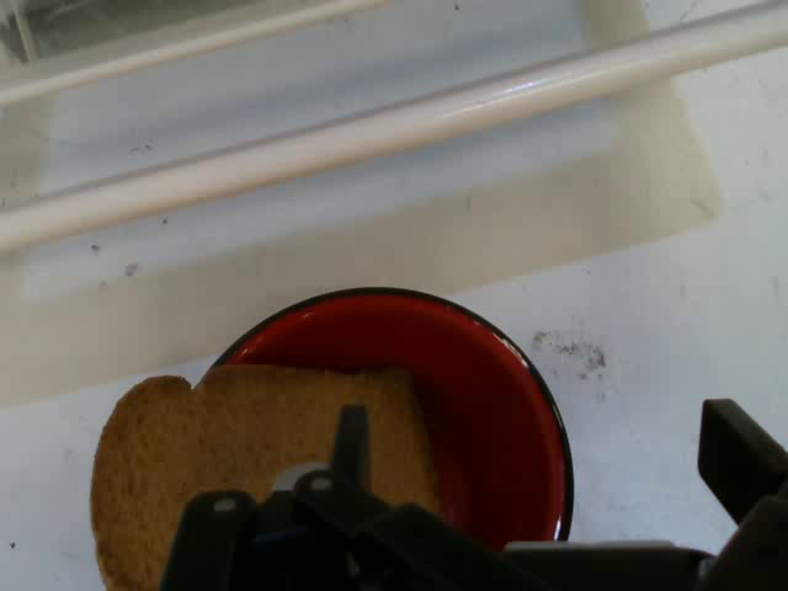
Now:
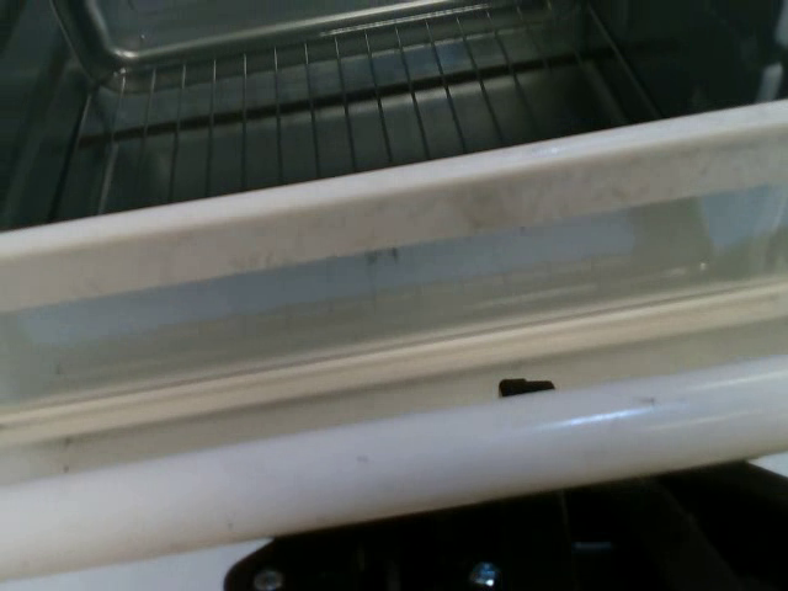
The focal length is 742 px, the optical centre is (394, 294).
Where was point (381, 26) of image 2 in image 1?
out of view
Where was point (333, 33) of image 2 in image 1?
out of view
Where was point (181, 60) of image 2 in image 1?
out of view
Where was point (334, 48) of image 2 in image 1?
out of view
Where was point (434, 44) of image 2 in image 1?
out of view
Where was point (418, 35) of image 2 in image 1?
out of view
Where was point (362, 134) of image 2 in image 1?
out of view
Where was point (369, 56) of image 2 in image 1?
out of view
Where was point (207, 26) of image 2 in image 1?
out of view
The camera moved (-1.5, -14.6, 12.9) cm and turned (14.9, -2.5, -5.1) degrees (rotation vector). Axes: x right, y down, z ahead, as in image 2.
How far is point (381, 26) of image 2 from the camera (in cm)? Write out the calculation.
Match in image 1: out of view, so can't triangulate
Depth: about 59.5 cm
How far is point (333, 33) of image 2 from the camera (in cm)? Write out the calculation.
Match in image 1: out of view, so can't triangulate
Depth: about 59.5 cm
